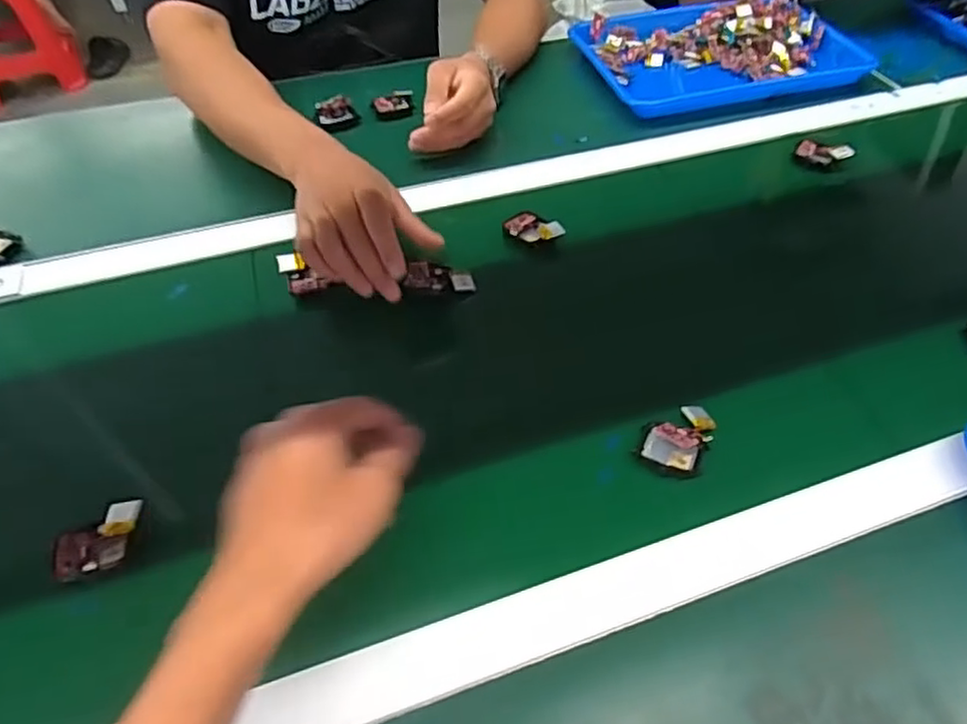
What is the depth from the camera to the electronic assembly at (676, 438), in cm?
46.8
